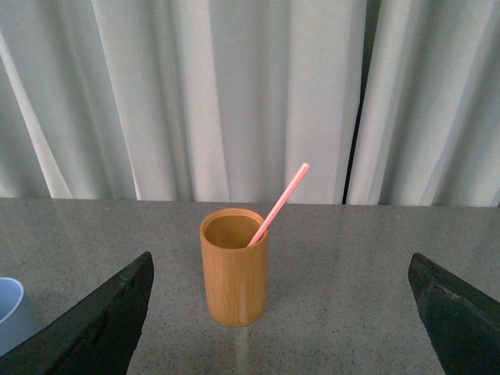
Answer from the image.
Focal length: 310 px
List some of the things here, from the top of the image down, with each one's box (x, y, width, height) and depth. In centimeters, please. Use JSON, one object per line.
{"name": "white curtain", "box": [0, 0, 500, 206], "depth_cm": 53.6}
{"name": "pink stick", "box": [248, 162, 61, 85], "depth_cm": 31.8}
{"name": "orange cup", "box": [200, 208, 69, 119], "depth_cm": 34.0}
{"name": "light blue cup", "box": [0, 277, 41, 79], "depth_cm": 30.1}

